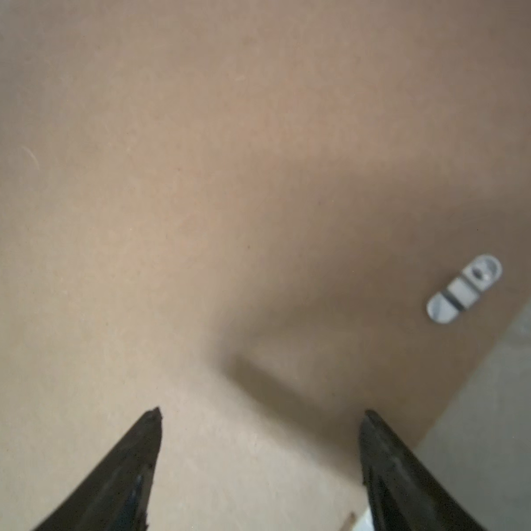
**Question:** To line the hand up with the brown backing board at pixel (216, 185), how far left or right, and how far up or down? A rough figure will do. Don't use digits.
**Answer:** two centimetres to the left and six centimetres up

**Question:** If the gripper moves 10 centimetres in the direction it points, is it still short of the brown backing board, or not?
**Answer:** no

